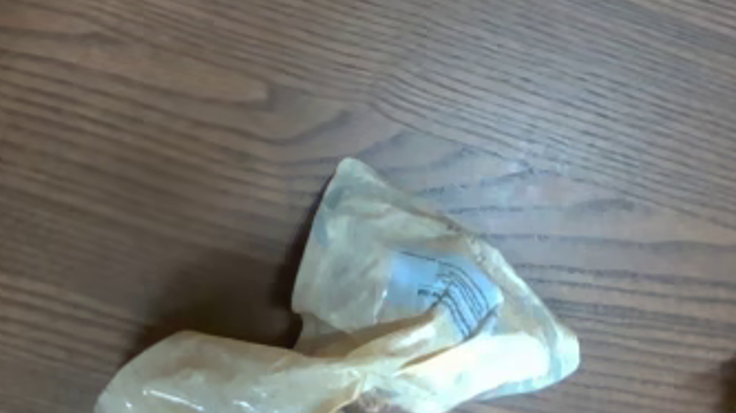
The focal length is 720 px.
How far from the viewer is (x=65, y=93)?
339 mm

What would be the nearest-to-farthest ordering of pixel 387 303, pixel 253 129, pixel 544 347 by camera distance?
1. pixel 387 303
2. pixel 544 347
3. pixel 253 129

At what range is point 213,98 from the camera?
13.56 inches

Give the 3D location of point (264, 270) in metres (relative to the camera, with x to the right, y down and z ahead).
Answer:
(-0.050, 0.031, 0.347)

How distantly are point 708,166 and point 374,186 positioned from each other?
0.168 metres

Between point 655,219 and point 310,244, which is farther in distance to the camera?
point 655,219

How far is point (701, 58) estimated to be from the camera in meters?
0.360

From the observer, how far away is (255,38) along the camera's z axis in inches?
13.61

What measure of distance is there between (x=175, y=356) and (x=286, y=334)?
6.6cm

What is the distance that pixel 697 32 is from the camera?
0.360 m

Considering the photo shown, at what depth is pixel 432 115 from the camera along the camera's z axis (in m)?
0.352

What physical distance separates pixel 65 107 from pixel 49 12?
0.145 feet

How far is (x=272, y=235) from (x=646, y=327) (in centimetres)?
19.3

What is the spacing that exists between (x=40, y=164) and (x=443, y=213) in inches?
7.61

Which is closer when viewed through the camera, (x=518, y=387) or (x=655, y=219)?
(x=518, y=387)

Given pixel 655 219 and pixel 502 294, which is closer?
pixel 502 294

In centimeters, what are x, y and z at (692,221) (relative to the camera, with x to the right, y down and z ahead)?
(16.3, 0.8, 36.1)

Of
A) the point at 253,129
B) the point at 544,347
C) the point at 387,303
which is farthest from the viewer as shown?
the point at 253,129

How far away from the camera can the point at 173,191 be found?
34.3cm

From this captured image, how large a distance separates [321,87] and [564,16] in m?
0.123

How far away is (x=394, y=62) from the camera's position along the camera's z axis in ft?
1.148

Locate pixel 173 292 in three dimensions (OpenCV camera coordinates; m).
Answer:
(-0.094, 0.042, 0.344)

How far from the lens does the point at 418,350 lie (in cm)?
28.9
